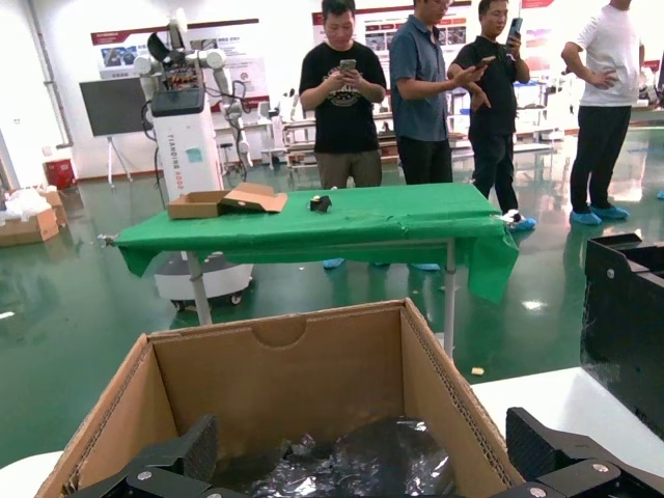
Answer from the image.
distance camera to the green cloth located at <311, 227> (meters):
1.20
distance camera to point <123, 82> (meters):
5.37
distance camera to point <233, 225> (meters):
1.29
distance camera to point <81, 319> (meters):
2.30
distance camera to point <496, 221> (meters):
1.09
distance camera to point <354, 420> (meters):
0.40
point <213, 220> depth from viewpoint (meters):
1.38
